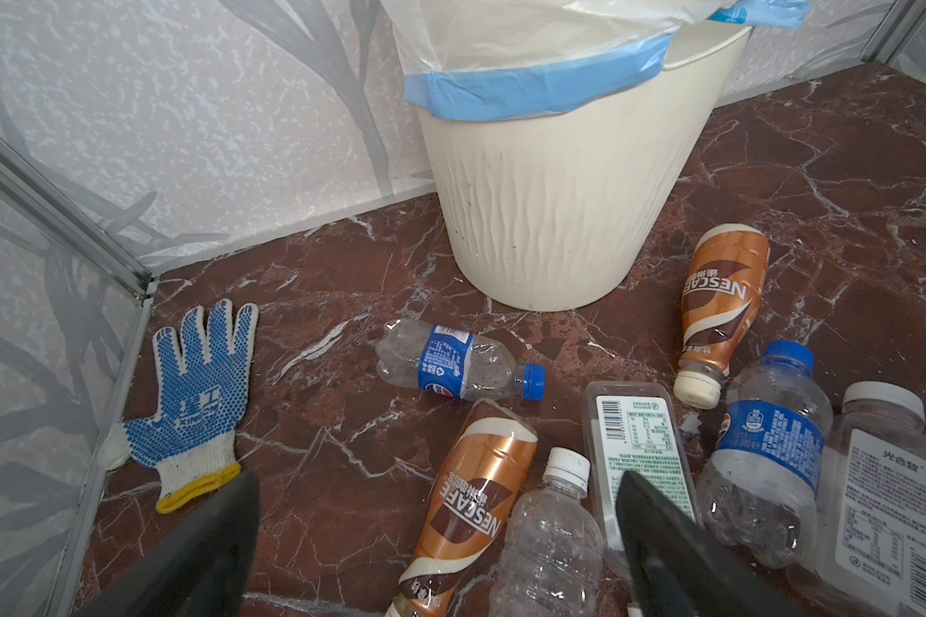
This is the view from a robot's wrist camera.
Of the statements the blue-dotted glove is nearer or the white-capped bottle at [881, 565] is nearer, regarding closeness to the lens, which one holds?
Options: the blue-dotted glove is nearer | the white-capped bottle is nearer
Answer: the white-capped bottle is nearer
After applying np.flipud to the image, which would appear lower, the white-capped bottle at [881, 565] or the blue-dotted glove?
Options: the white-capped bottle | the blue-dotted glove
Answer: the blue-dotted glove
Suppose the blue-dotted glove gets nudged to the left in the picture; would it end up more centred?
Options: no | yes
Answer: no
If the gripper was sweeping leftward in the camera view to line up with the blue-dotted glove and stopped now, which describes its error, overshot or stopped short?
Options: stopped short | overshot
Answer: stopped short
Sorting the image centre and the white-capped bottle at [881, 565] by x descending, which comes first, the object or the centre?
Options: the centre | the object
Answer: the object
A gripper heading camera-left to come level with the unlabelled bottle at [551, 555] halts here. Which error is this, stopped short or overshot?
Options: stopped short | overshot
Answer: overshot
